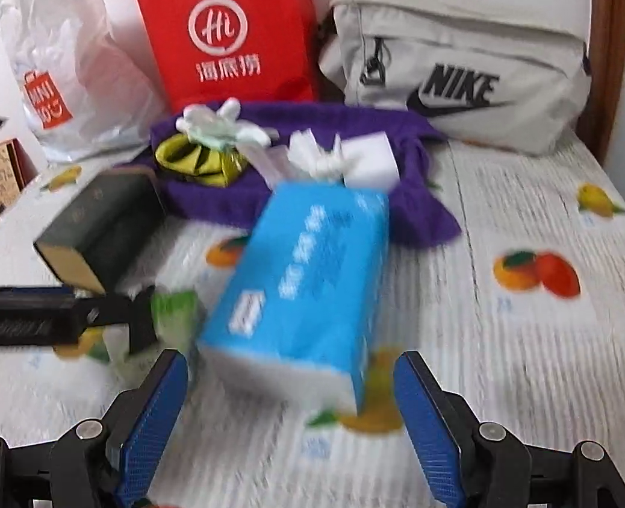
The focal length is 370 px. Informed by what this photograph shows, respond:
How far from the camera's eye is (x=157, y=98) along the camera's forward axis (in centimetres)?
51.6

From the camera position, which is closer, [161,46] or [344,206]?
[344,206]

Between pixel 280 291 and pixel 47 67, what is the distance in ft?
1.60

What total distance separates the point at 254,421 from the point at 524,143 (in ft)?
1.43

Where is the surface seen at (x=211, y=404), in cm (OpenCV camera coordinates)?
(-6.4, 9.7, 21.8)

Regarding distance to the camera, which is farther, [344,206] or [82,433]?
[344,206]

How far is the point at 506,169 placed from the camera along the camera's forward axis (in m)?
0.38

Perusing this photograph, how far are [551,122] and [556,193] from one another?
0.352ft

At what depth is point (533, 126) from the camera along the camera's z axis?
0.38 meters

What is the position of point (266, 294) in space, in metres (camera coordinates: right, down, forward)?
(-0.026, 0.023, 0.207)

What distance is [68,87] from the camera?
402 millimetres

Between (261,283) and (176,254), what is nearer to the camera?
(261,283)

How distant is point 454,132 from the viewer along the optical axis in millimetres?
421

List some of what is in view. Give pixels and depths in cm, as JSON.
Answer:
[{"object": "grey Nike bag", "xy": [458, 74], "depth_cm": 37.5}, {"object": "green tissue pack", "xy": [169, 315], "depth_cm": 24.4}, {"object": "red Haidilao paper bag", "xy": [229, 26], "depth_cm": 41.8}, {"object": "white Miniso bag", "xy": [67, 68], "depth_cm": 38.3}, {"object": "blue tissue pack", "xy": [314, 285], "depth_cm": 20.8}]

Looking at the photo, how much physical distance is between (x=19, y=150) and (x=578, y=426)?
1136mm

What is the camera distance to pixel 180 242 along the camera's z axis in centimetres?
33.9

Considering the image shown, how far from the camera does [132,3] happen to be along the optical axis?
0.49 meters

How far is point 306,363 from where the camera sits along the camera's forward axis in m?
0.18
